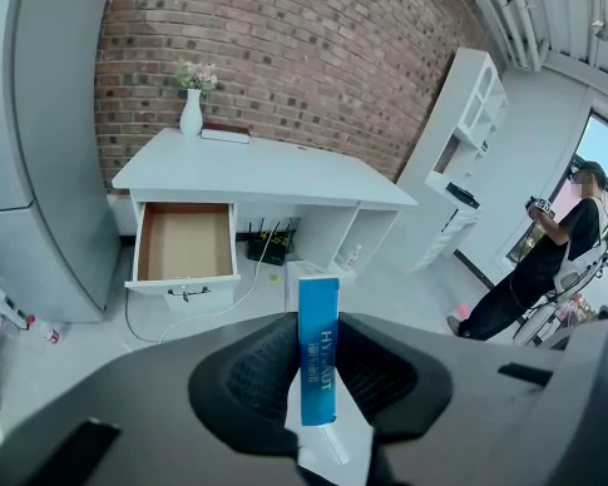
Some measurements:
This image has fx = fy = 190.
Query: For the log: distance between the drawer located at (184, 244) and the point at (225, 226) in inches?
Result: 5.9 in
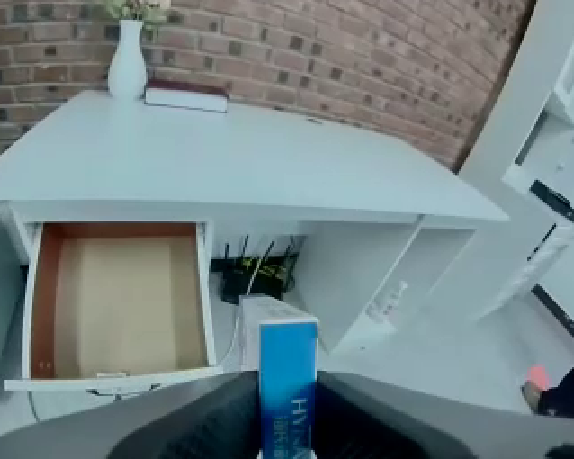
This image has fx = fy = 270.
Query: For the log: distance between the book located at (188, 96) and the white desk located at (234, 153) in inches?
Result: 11.0 in
